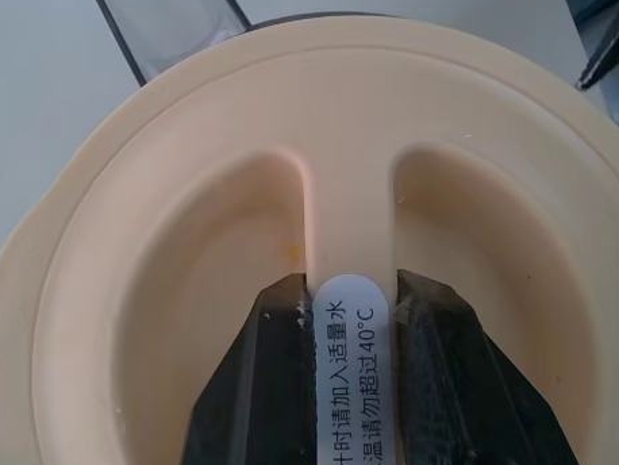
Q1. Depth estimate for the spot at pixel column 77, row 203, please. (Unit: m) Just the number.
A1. 0.101

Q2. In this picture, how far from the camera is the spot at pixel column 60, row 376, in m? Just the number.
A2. 0.095

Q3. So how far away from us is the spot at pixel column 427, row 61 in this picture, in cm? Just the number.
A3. 10.8

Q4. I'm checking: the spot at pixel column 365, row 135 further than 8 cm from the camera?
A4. Yes

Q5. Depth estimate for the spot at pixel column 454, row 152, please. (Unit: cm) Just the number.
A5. 10.2

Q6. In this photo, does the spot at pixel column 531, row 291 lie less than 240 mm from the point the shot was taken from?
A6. Yes

